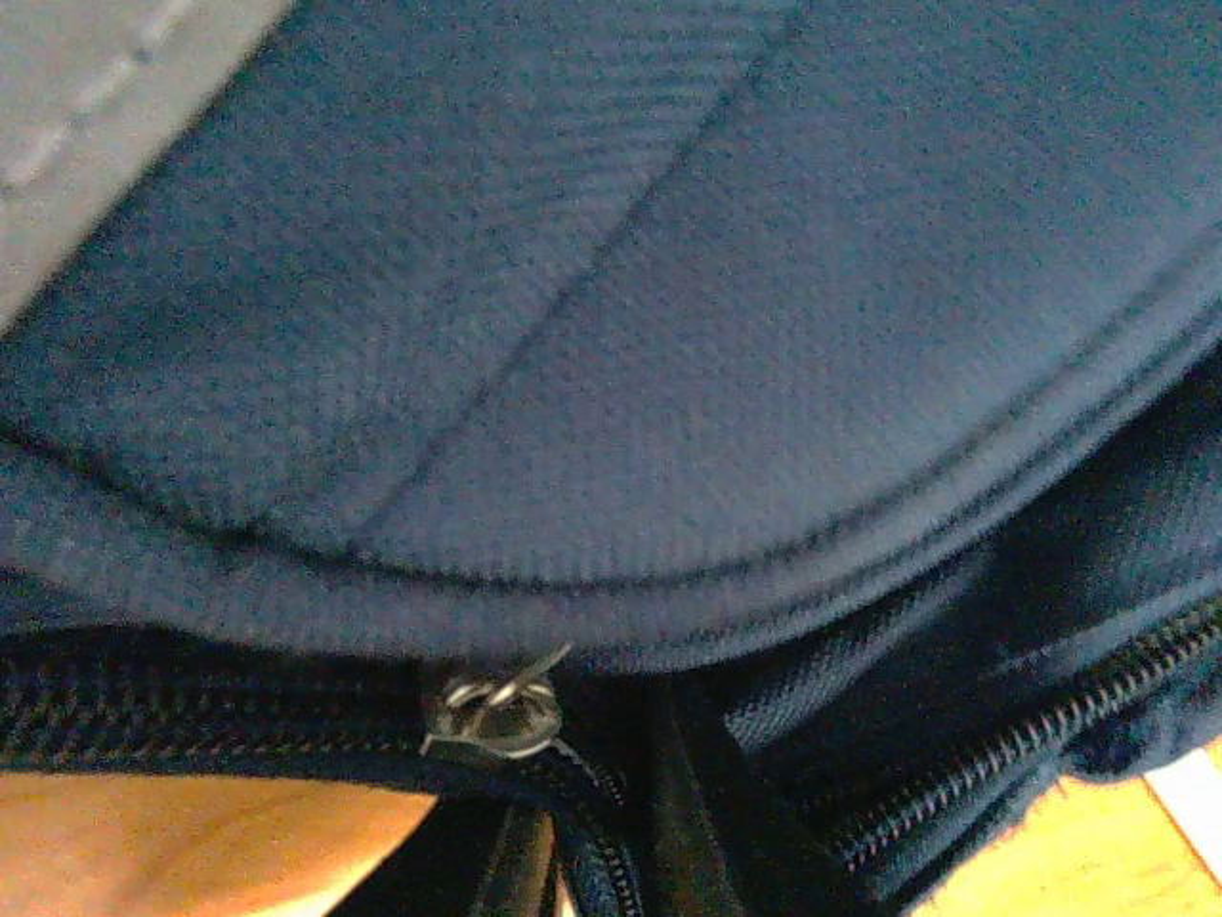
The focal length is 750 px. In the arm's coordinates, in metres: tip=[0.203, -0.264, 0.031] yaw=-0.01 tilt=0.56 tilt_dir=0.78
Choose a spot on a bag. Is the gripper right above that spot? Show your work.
Bag: pixel (646, 430)
Where the gripper would land: (609, 731)
Error right in the image ≈ -0.001 m
Error up in the image ≈ 0.039 m
Image right, in the arm's axes = (cos(yaw), sin(yaw)) = (cos(-0.01), sin(-0.01)) = (1.000, -0.010)
Image up, in the arm's axes = (-sin(yaw), cos(yaw)) = (0.010, 1.000)
Move = error right * image right + error up * image up = -0.001 * (1.000, -0.010) + 0.039 * (0.010, 1.000) = (-0.001, 0.039) m
New position = tip + move = (0.203, -0.264) + (-0.001, 0.039) = (0.202, -0.225) m
Length of the move = sqrt((-0.001)^2 + 0.039^2) = 0.039 m
Lined up (within 0.02 m)? 0.039 >= 0.02, so no
